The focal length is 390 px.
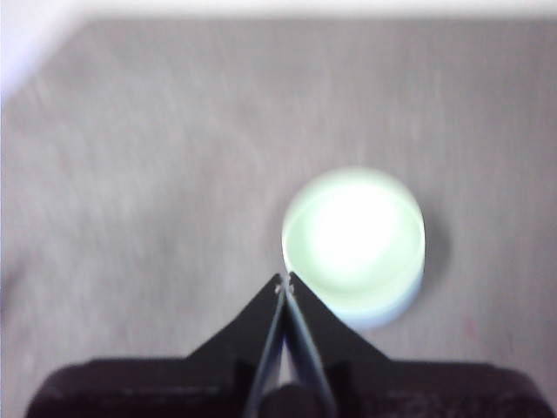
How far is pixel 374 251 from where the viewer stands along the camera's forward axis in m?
0.417

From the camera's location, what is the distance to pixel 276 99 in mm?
642

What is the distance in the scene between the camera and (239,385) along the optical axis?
0.061 meters

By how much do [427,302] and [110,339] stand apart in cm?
35.9

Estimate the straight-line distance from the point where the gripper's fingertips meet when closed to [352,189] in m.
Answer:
0.309

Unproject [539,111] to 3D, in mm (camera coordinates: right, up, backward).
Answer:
(333, 126, -517)

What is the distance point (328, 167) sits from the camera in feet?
1.766

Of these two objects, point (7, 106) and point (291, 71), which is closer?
point (291, 71)

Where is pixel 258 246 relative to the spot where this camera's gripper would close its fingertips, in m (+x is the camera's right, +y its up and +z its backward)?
(-0.033, -0.023, -0.356)

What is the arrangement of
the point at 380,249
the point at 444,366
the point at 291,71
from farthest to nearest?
1. the point at 291,71
2. the point at 380,249
3. the point at 444,366

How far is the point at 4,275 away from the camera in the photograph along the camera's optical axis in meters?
0.549

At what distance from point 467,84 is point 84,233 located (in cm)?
59.0

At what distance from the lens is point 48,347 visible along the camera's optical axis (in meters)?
0.470

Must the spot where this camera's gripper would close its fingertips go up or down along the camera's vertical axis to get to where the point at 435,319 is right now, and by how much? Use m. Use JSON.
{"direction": "down", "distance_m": 0.086}

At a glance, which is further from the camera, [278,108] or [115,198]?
[278,108]

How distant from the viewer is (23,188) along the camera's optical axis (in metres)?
0.646

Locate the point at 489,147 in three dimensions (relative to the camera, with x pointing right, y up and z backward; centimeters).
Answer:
(25.9, 7.6, -50.1)

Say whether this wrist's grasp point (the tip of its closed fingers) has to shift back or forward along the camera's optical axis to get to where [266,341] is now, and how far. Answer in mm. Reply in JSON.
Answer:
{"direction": "back", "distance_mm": 47}

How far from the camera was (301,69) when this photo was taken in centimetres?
67.2

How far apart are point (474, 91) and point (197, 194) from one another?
42.0 centimetres

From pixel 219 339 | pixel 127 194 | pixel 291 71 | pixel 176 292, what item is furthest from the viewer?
pixel 291 71

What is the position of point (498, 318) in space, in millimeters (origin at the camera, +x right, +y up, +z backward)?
(208, -108, -385)

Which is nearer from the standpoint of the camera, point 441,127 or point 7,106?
point 441,127

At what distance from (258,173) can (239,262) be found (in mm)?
140

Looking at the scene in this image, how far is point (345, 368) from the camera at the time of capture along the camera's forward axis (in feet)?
0.200

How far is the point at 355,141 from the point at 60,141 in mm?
516

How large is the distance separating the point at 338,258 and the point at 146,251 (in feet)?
0.858
